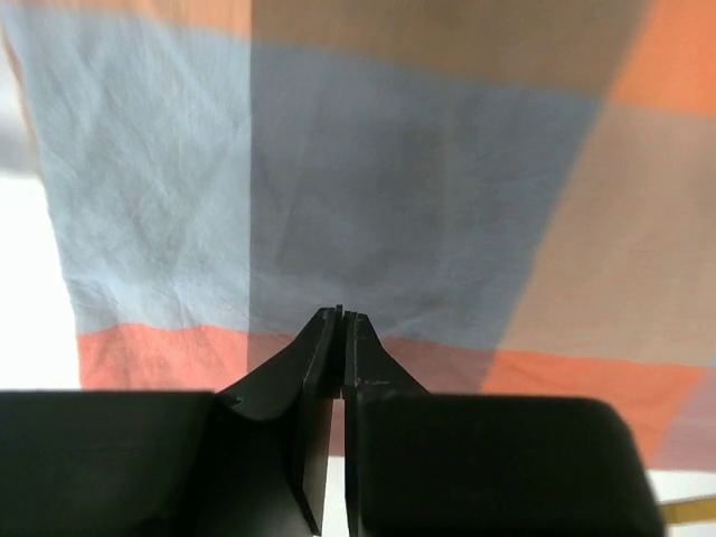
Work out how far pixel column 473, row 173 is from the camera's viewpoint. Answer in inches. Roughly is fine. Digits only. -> 5
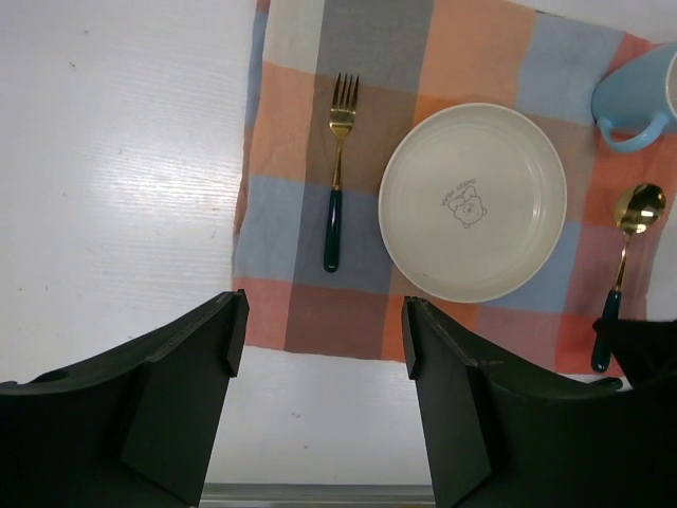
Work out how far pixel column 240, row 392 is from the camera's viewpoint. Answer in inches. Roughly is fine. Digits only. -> 17
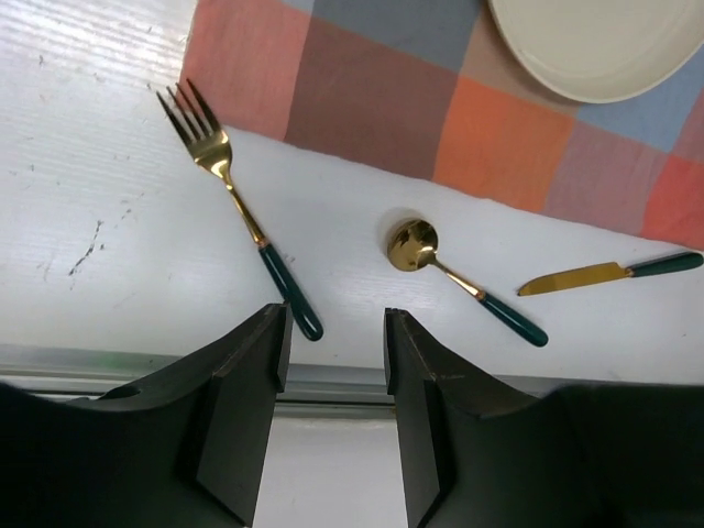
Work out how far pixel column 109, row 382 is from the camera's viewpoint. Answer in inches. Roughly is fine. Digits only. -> 11
